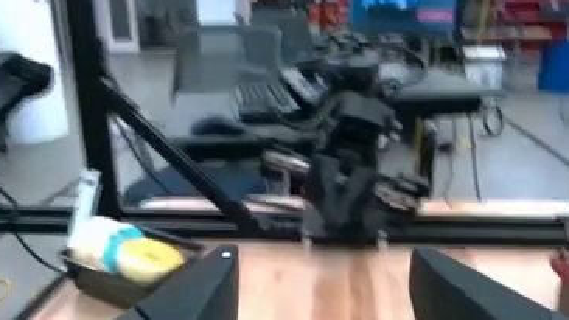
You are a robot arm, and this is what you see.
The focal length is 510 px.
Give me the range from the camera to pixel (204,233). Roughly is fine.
0.77 metres

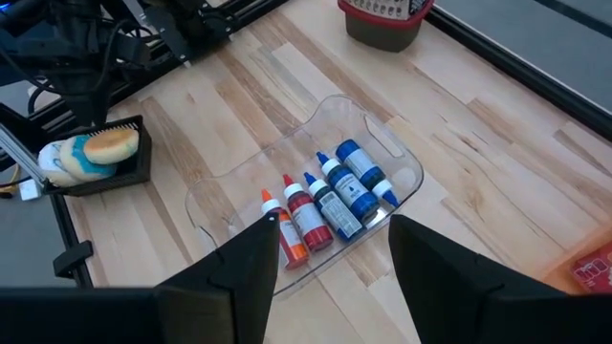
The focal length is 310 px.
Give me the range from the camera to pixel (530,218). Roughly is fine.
0.42 metres

